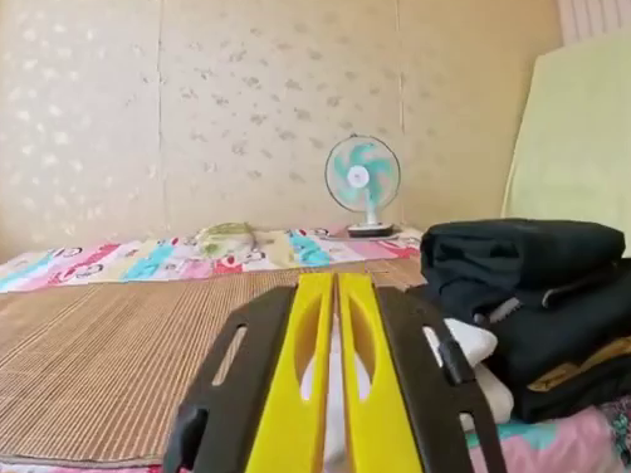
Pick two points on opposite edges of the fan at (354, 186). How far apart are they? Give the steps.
Actual size ≈ 37.3 cm
Opposite edges: (327, 186), (399, 186)
Size in the image = 399 - 327 = 72 px
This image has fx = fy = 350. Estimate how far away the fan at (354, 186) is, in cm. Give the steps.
Distance from the camera = focal length * actual size / size in the image = 350 * 37.3 / 72 = 181.3 cm
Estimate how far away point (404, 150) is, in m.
1.958
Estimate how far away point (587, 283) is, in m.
0.422
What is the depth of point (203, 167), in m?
1.858
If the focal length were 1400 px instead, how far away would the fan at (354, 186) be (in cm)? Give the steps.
Distance from the camera = focal length * actual size / size in the image = 1400 * 37.3 / 72 = 725.3 cm
